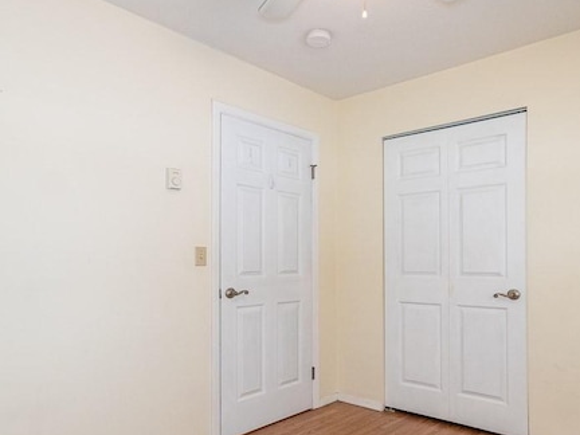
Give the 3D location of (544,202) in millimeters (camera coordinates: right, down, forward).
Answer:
(1584, -96, 2720)

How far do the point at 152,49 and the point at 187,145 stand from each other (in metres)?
0.56

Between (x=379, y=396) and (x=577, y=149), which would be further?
(x=379, y=396)

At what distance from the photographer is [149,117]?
2.66 metres

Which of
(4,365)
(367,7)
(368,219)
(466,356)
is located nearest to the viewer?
(4,365)

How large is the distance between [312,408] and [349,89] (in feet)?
8.38

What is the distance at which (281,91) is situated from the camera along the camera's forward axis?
345 cm

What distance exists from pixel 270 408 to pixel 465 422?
136cm

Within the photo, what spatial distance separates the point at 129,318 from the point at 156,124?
1106 mm

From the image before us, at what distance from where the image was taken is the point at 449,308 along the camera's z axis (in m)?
3.13

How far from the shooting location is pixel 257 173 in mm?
3232

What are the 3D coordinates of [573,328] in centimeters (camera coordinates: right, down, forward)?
(169, 66, 255)

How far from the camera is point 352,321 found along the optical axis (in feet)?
12.1

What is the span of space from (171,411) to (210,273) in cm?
83

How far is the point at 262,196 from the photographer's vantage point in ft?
10.7

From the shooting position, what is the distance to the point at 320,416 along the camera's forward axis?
10.9ft

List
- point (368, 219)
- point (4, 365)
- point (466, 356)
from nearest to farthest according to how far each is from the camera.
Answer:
point (4, 365) → point (466, 356) → point (368, 219)

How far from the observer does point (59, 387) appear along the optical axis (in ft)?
7.27

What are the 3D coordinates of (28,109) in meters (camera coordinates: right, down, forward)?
(-1.20, -0.50, 2.22)

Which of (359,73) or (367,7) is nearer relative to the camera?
(367,7)

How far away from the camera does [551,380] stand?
2.62 meters

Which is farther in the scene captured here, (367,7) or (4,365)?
(367,7)

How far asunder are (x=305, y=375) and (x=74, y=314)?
1823 mm
